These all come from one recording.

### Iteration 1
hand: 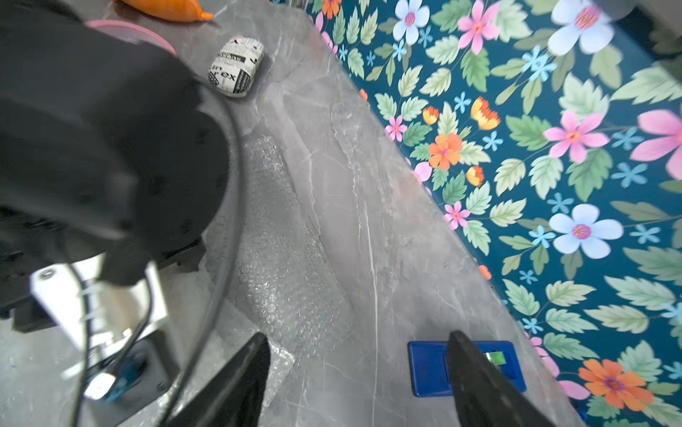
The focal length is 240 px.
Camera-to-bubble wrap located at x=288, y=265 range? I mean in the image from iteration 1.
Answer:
Its depth is about 33.3 cm.
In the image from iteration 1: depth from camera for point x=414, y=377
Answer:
About 32.9 cm from the camera.

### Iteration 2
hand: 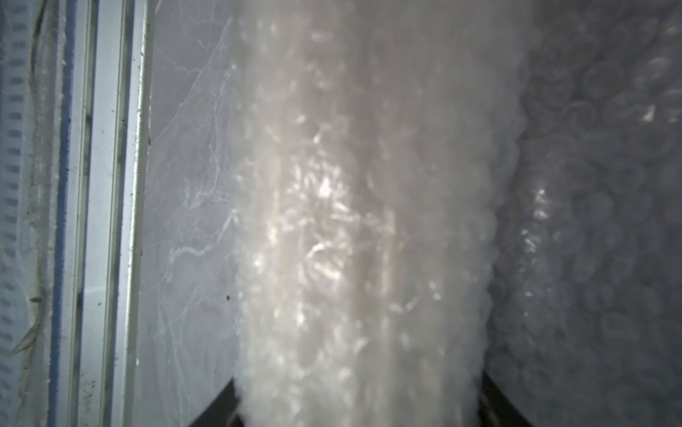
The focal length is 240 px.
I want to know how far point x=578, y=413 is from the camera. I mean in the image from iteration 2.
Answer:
Around 8.0 cm.

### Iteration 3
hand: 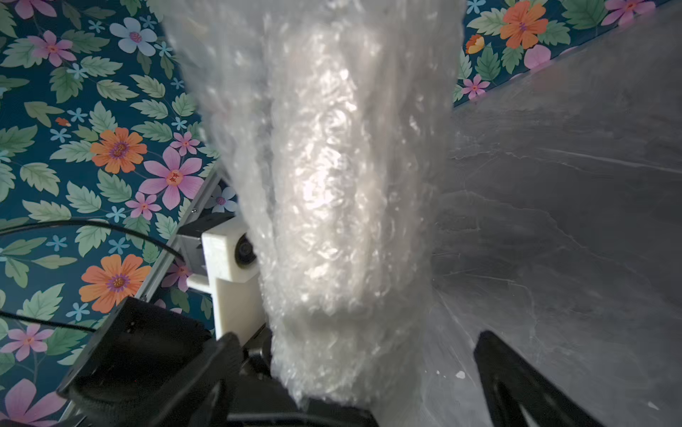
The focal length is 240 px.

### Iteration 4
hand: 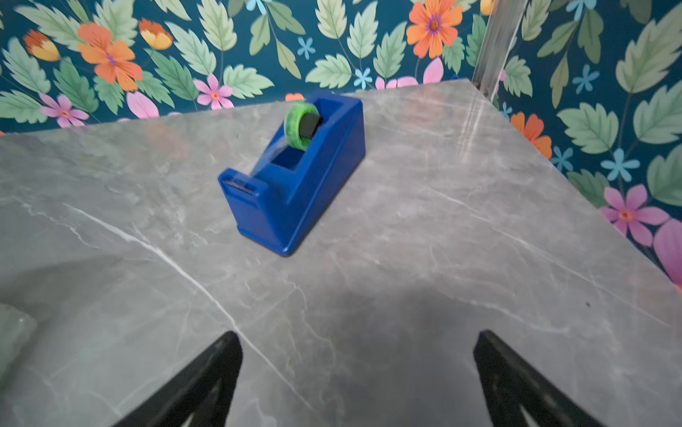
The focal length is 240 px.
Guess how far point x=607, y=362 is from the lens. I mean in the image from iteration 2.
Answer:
That's 7.7 cm.
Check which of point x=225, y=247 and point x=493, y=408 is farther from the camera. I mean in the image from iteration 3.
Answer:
Point x=225, y=247 is the farther one.
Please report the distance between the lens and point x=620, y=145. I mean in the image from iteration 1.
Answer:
Estimated at 32.8 cm.
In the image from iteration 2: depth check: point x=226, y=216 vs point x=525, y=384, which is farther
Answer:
Point x=226, y=216 is further away.
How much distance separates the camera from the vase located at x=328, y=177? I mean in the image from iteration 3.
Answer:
I'd say 7.2 cm.
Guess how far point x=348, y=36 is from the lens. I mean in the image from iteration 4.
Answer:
Depth: 35.5 cm.
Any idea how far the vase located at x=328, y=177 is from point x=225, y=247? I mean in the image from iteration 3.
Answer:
Approximately 9.2 cm.
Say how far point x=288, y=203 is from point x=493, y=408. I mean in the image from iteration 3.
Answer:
About 9.7 cm, straight-line.
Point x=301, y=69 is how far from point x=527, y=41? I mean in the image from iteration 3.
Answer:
58.1 cm
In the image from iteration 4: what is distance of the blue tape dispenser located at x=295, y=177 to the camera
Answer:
It's about 20.0 cm away.
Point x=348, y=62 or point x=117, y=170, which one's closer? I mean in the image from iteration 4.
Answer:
Point x=117, y=170 is closer to the camera.
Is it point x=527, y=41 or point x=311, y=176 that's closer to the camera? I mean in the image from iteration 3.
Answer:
I'd say point x=311, y=176.
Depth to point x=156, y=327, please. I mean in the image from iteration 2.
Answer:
Roughly 13.7 cm from the viewpoint.
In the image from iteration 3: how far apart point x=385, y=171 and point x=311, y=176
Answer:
They're about 2.3 cm apart.
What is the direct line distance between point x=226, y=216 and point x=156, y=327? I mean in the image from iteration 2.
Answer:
Close to 8.0 cm.
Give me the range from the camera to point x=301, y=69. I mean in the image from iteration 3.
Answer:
The camera is 6.2 cm from point x=301, y=69.
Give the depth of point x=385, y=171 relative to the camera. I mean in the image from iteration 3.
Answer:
That's 7.3 cm.
